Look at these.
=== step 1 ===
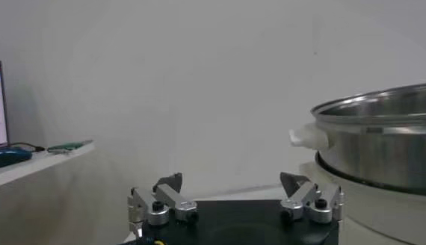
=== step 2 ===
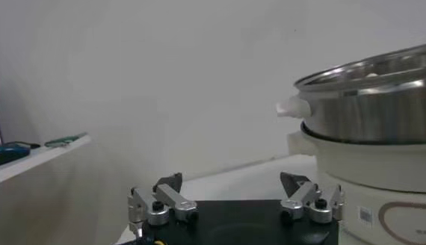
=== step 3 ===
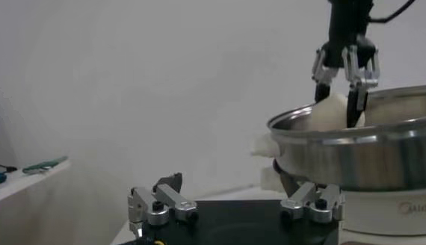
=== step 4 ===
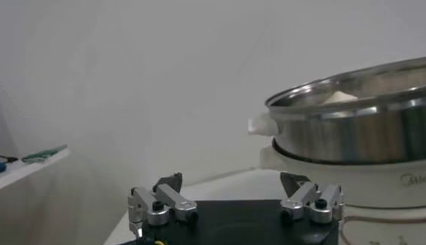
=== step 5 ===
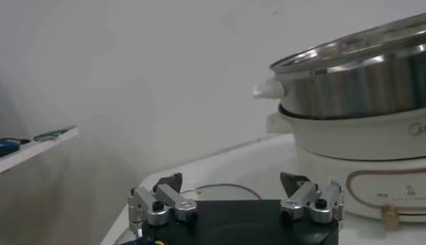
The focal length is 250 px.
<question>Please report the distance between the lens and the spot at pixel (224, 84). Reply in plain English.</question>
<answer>The depth is 68.8 centimetres.</answer>
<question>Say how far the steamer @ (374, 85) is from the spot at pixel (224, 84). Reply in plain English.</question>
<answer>Roughly 46.7 centimetres in a straight line.</answer>
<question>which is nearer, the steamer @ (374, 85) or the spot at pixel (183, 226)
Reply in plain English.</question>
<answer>The spot at pixel (183, 226), it seems.</answer>
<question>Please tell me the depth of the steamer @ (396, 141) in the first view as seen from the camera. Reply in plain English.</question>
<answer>The depth is 22.0 centimetres.</answer>
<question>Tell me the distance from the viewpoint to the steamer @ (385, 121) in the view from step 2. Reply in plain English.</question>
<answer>About 24.5 centimetres.</answer>
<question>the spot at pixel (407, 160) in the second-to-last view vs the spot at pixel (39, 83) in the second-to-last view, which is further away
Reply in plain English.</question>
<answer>The spot at pixel (39, 83) in the second-to-last view is further.</answer>
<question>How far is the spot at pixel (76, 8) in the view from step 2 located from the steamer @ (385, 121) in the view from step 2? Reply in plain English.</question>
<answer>Best guess: 76.3 centimetres.</answer>
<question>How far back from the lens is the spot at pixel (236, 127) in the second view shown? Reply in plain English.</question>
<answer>It's 69.1 centimetres away.</answer>
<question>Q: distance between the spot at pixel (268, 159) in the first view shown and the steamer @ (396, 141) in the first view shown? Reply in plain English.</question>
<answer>Estimated: 44.3 centimetres.</answer>
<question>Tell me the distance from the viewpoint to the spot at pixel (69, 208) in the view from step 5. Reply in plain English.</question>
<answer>It's about 82.5 centimetres away.</answer>
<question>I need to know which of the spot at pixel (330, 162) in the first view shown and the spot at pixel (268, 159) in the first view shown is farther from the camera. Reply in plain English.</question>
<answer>The spot at pixel (268, 159) in the first view shown, it's more distant.</answer>
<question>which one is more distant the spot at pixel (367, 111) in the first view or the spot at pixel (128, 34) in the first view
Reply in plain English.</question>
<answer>Farther: the spot at pixel (128, 34) in the first view</answer>
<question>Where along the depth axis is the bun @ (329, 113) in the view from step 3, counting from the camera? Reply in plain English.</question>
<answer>35.6 centimetres.</answer>
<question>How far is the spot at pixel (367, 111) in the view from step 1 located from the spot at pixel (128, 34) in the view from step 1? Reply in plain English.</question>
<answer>It's about 60.0 centimetres.</answer>
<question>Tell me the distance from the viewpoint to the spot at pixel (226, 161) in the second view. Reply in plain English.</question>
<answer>Roughly 71.3 centimetres.</answer>
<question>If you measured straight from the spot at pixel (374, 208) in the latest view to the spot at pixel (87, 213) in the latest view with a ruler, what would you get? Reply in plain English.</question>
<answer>Approximately 83.6 centimetres.</answer>
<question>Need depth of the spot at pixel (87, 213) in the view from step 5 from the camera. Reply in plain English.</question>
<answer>Its depth is about 82.6 centimetres.</answer>
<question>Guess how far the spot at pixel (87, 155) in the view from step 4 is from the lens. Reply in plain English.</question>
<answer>Close to 74.0 centimetres.</answer>
